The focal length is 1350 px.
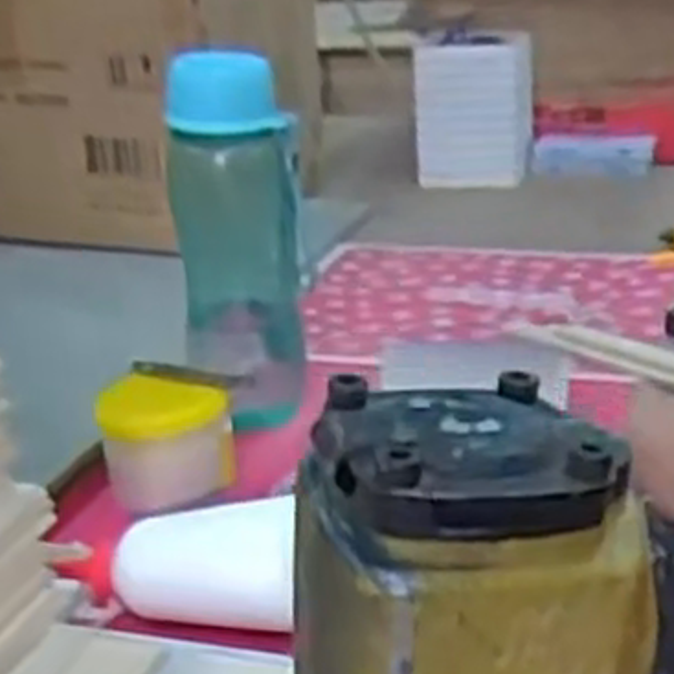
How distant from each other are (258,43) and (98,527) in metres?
0.631

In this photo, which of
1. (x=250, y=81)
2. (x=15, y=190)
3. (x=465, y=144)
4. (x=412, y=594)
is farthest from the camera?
(x=465, y=144)

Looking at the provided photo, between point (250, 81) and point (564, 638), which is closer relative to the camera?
point (564, 638)

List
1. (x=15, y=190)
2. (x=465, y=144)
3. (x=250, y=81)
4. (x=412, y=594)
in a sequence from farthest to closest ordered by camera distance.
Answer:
(x=465, y=144) > (x=15, y=190) > (x=250, y=81) > (x=412, y=594)

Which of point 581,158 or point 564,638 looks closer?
point 564,638

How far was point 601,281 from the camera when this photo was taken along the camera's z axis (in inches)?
43.88

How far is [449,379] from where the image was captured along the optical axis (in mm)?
925

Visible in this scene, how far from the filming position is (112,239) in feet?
4.070

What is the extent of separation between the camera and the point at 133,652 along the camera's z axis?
0.612 metres

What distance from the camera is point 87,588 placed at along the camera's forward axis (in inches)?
27.30

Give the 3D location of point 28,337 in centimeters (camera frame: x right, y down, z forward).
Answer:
(-23.5, 0.0, 103.5)

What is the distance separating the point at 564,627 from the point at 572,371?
2.286ft

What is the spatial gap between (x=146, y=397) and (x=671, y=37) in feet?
2.756

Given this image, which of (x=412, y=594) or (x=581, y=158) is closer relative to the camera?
(x=412, y=594)

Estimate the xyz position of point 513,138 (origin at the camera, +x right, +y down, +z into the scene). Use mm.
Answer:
(187, -210, 1446)

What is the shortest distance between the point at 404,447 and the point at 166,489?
575mm

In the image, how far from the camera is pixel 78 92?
1.190 meters

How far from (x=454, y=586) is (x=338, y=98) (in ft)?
7.174

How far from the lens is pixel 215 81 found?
0.811m

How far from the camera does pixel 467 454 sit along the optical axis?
0.241 m

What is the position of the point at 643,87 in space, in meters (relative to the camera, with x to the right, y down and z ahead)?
(0.326, -0.265, 1.452)

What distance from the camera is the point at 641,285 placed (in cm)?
111.3

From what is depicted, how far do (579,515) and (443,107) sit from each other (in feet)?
3.956
